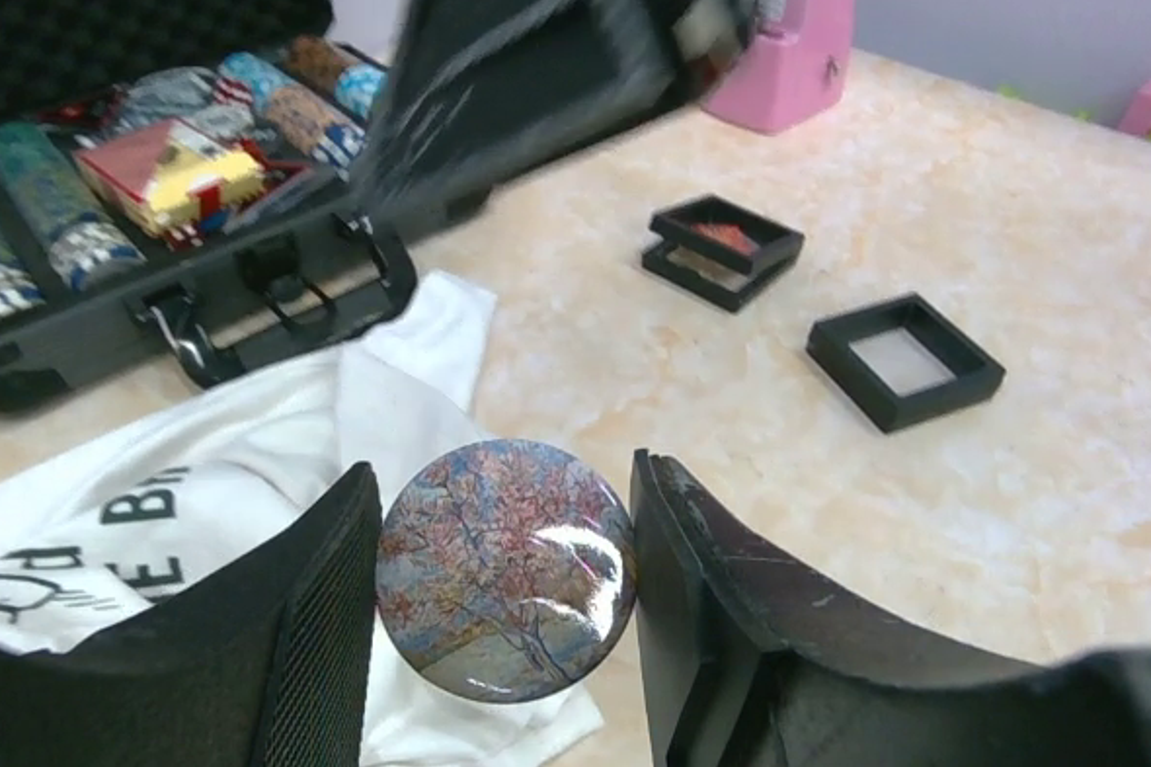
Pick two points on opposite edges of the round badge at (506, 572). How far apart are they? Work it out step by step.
Actual size: about 4.2 cm
Opposite edges: (506, 440), (506, 701)
Apparent size = 701 - 440 = 261 px
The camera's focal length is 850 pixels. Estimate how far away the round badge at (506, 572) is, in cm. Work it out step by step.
Distance = focal length * actual size / apparent size = 850 * 4.2 / 261 = 13.7 cm
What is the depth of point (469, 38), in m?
0.18
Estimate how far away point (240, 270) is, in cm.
45.3
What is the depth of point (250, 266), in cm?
45.1
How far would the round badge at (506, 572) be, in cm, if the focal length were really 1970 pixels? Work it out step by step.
Distance = focal length * actual size / apparent size = 1970 * 4.2 / 261 = 31.7 cm
